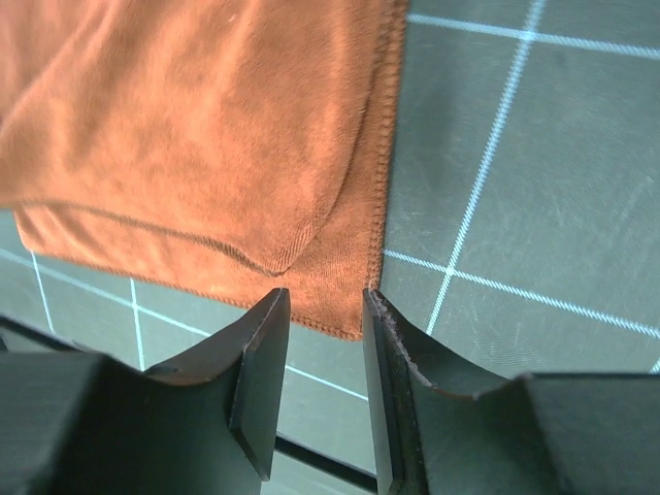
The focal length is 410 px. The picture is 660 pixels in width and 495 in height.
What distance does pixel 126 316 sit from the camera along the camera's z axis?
32.2cm

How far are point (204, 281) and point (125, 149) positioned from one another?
9.6cm

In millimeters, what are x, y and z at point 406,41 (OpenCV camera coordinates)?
(32, -87, 170)

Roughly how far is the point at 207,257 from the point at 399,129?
14.8cm

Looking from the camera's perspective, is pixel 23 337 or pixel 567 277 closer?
pixel 567 277

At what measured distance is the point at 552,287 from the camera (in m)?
0.192

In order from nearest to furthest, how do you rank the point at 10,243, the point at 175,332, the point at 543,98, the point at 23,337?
the point at 543,98 → the point at 175,332 → the point at 10,243 → the point at 23,337

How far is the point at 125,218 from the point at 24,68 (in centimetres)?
10.8

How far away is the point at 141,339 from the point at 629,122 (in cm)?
34.4

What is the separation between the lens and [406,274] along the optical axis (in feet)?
0.712

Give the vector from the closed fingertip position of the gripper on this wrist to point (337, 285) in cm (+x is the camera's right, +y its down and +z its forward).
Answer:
(0.6, 0.4, 8.5)

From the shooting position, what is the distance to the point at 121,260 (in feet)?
0.961

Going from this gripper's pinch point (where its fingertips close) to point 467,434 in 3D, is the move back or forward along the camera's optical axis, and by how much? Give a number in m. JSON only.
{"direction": "back", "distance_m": 0.100}

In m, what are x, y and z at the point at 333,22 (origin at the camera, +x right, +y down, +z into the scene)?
(0.001, -0.098, 0.174)

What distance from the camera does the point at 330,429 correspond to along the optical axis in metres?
0.291

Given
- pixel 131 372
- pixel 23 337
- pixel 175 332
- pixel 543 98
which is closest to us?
pixel 131 372

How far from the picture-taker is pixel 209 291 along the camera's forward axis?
0.901 ft

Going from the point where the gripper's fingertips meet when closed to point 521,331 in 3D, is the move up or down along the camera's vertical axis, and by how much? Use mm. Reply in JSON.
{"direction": "down", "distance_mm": 26}

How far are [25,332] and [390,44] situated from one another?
1.397 feet

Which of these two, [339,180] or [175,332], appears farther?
[175,332]

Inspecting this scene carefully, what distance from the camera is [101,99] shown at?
0.737 ft

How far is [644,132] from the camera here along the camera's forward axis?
0.506 ft

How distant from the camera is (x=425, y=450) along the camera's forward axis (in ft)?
0.202

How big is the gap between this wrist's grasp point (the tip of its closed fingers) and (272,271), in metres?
0.073

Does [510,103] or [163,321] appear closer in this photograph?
[510,103]

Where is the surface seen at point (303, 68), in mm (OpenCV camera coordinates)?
(-13, -84, 189)

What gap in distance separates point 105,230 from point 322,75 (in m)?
0.196
